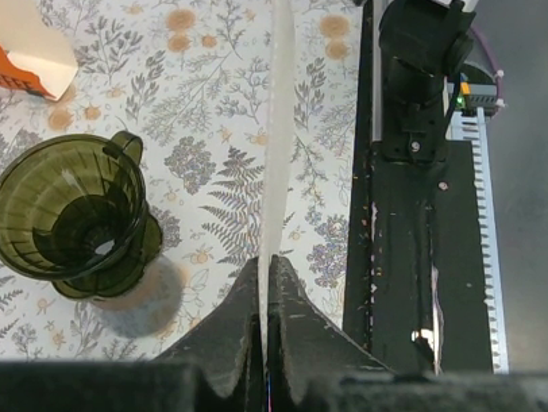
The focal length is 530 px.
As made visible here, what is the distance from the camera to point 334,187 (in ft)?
1.898

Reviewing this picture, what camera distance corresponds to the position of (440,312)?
1.667ft

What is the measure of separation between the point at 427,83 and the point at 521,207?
166mm

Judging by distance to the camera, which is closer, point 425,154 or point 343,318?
point 343,318

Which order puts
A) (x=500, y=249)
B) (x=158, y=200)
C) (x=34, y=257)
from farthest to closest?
(x=158, y=200) > (x=500, y=249) > (x=34, y=257)

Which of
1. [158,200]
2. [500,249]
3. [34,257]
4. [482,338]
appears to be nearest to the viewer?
[34,257]

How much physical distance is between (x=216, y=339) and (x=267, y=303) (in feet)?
0.071

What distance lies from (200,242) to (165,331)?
97 millimetres

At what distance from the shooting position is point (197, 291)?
53.2cm

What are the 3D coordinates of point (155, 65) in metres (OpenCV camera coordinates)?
(-0.148, -0.176, 0.662)

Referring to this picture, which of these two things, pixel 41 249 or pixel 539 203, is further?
pixel 539 203

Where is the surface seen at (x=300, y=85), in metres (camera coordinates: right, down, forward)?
(0.032, -0.146, 0.641)

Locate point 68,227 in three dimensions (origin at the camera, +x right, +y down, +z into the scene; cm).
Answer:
(-15.6, 1.6, 40.0)

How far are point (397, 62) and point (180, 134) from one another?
0.841 ft

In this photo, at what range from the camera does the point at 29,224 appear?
371 millimetres

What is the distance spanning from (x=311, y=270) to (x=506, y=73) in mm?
348

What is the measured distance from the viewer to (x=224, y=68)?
0.657 metres

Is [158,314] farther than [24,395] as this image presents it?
Yes

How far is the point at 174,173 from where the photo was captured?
593 mm

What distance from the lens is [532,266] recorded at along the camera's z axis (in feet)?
1.739

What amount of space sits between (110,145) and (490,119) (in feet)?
1.447

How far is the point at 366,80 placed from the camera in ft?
2.106

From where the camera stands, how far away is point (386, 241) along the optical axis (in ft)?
1.793
